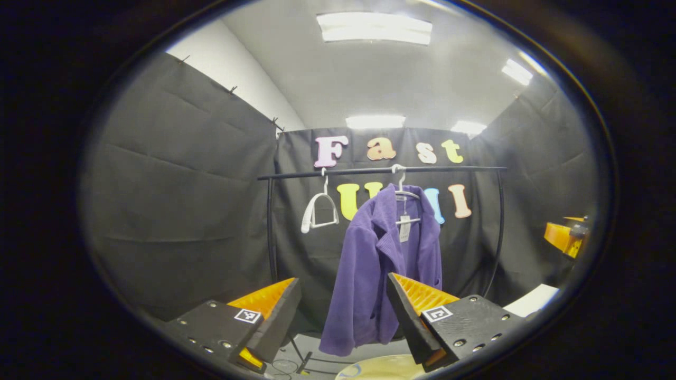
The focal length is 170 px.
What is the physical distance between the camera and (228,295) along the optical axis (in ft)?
2.187

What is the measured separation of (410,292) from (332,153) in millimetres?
1338

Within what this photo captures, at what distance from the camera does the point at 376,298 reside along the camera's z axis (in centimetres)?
36.5

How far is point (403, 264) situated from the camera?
373 millimetres

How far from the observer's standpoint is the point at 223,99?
79.1 cm

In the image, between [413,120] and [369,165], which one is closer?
[369,165]

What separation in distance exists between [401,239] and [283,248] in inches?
36.63

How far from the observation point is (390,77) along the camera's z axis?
170.1cm

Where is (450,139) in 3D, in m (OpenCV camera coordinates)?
(1.053, -0.558, 1.254)

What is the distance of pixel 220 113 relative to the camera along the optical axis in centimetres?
79.1

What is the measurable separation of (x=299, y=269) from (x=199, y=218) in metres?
0.762

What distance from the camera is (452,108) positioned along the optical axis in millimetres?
2082

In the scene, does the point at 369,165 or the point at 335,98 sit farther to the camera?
the point at 335,98

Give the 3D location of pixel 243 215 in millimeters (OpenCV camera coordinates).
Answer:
(-610, 169, 963)

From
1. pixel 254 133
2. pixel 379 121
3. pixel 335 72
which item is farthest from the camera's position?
pixel 379 121

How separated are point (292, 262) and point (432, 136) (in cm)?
166.6

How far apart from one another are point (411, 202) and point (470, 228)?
84.2 centimetres

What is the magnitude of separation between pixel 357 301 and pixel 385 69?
248.0 centimetres

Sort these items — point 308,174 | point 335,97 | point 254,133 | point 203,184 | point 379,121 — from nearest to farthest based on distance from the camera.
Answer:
point 308,174, point 203,184, point 254,133, point 335,97, point 379,121

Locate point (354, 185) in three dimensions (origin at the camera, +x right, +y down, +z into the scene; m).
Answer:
(0.123, -0.055, 1.245)

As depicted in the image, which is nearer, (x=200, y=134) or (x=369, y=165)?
(x=200, y=134)

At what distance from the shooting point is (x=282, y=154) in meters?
1.378

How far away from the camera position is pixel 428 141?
1.289 m
